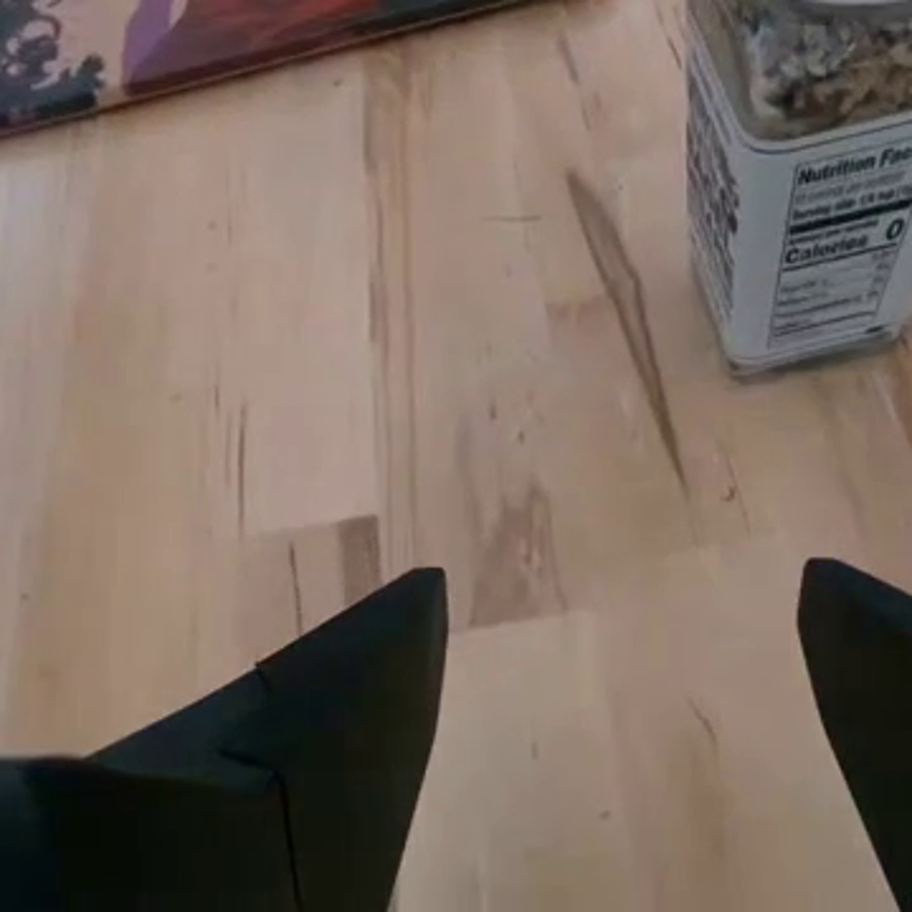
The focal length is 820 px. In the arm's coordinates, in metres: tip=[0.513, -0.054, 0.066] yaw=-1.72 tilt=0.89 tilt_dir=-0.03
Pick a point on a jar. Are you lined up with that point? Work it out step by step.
Jar: pixel (844, 153)
Where the gripper would land if lowered straight down: (653, 713)
Offset right in the picture ≈ 0.038 m
Offset up in the picture ≈ 0.067 m
Picture right, in the arm's axes = (cos(yaw), sin(yaw)) = (cos(-1.72), sin(-1.72)) = (-0.149, -0.989)
Picture up, in the arm's axes = (-sin(yaw), cos(yaw)) = (0.989, -0.149)
Move = offset right × picture right + offset up × picture up = 0.038 × (-0.149, -0.989) + 0.067 × (0.989, -0.149) = (0.061, -0.048) m
Target = tip + move = (0.513, -0.054) + (0.061, -0.048) = (0.574, -0.102) m
Length of the move = √(0.061² + (-0.048)²) = 0.078 m
Lined up (within 0.02 m)? 0.078 ≥ 0.02, so no
